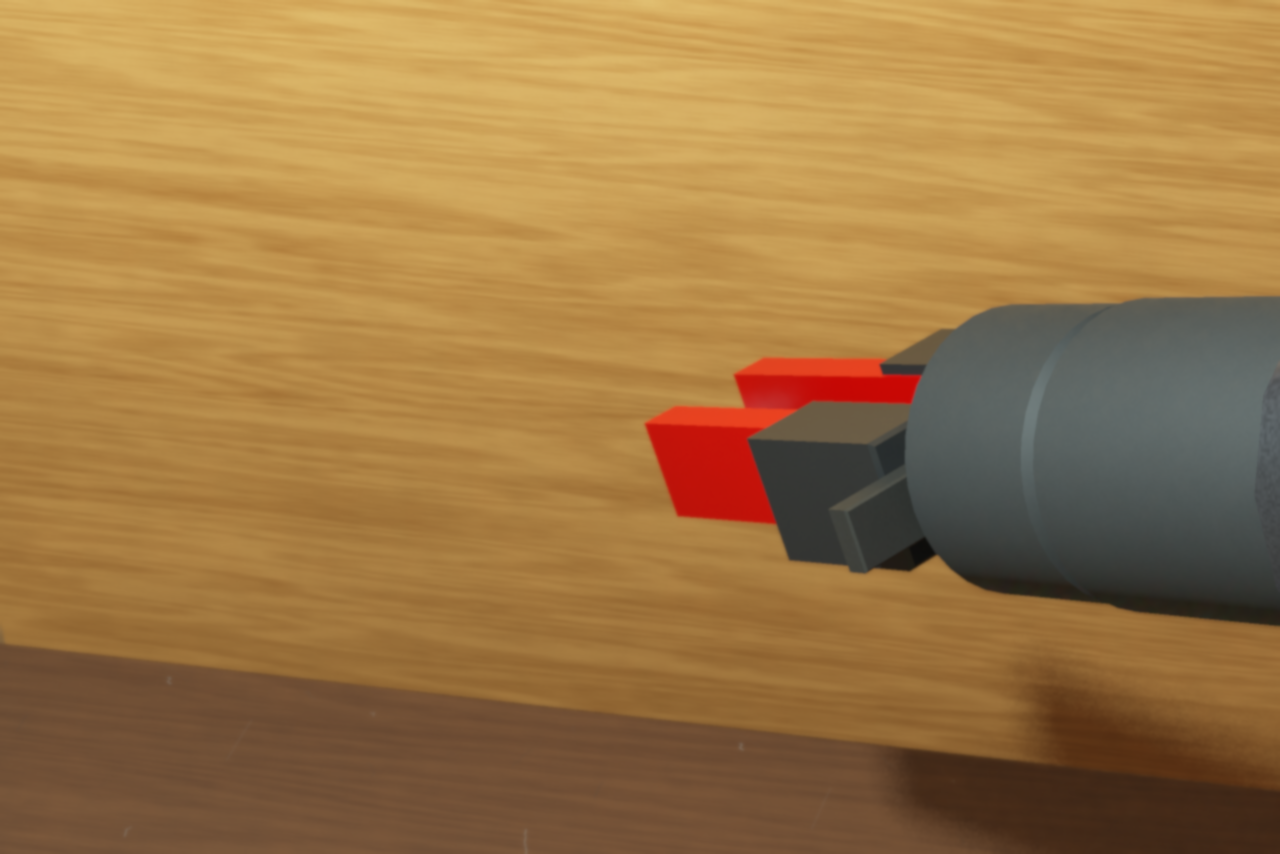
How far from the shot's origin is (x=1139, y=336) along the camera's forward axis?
0.622 metres

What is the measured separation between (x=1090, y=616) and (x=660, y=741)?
142mm

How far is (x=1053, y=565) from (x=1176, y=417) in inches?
2.08

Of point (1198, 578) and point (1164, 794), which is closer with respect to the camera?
point (1198, 578)

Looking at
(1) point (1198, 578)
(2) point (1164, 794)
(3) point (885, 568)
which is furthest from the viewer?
(2) point (1164, 794)

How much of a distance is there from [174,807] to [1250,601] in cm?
45.1

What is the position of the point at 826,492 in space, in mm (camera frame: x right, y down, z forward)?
(39, 14, 688)

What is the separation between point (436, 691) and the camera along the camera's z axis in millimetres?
1091

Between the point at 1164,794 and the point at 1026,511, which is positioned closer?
the point at 1026,511

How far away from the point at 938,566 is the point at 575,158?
0.192m

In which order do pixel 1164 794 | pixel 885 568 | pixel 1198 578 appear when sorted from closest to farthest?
pixel 1198 578, pixel 885 568, pixel 1164 794

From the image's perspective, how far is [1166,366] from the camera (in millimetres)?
609

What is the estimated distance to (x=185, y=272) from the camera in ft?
3.148

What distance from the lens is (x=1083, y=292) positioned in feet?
2.999

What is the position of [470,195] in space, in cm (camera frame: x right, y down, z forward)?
(-4.8, -6.5, 92.0)

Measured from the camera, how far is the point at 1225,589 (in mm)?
604

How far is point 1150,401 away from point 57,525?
531mm

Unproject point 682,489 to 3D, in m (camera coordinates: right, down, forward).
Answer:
(0.010, 0.014, 0.753)

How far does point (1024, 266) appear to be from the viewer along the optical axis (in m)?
0.910

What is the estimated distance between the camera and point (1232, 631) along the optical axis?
1012 millimetres

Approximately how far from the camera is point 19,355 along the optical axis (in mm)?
997

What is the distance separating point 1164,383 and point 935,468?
0.213 feet
